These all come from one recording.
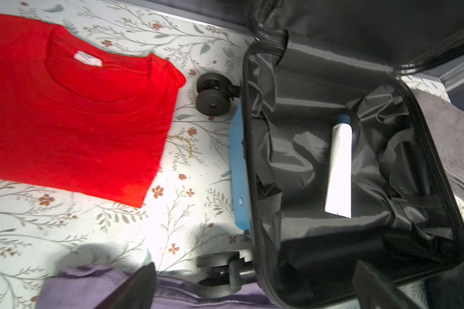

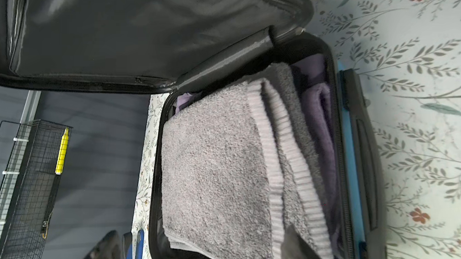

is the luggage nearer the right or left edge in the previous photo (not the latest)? Right
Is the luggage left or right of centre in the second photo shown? Left
